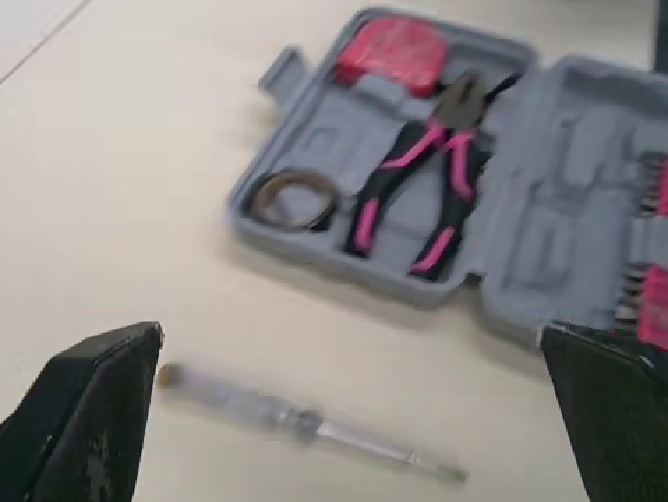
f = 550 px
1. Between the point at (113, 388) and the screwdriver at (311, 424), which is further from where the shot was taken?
screwdriver at (311, 424)
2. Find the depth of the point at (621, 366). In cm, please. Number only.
8
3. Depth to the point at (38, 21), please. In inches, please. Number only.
16
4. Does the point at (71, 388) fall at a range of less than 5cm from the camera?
No.
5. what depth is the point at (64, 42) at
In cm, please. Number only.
38
